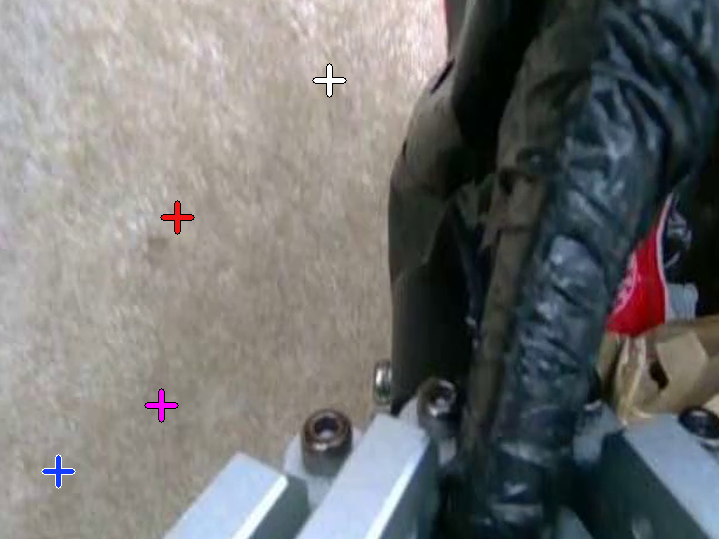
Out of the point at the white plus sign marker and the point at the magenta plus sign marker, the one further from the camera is the point at the white plus sign marker.
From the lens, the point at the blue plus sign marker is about 0.29 m away.
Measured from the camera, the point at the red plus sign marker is 0.34 m away.
